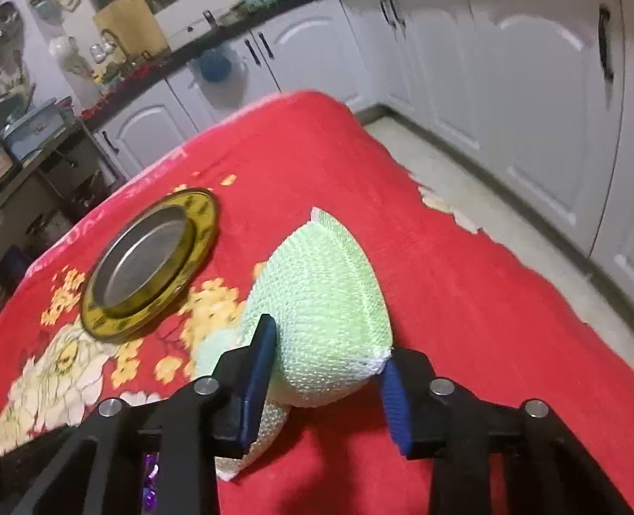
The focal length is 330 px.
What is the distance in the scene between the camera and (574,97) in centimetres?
40.1

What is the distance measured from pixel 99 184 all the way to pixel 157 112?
1.335ft

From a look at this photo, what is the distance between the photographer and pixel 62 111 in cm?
104.1

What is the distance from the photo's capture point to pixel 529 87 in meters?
0.508

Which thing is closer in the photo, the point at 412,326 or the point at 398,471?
the point at 398,471

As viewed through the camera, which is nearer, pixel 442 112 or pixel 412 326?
pixel 412 326

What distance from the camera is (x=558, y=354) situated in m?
0.118

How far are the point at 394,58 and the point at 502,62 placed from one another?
59.8cm

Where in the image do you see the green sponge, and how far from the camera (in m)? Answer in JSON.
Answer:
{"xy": [326, 310], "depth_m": 0.114}

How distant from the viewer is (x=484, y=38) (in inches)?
21.32

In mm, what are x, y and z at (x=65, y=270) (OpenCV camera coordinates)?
(-376, 24, 380)

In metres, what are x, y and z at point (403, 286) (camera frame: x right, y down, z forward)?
(0.049, 0.016, 0.178)

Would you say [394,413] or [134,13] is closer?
[394,413]

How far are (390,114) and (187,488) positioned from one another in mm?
1677

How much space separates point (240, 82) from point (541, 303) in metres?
1.417

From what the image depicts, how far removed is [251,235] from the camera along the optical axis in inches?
10.21

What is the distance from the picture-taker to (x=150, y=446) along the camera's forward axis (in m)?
0.066

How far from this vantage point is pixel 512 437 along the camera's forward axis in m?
0.061
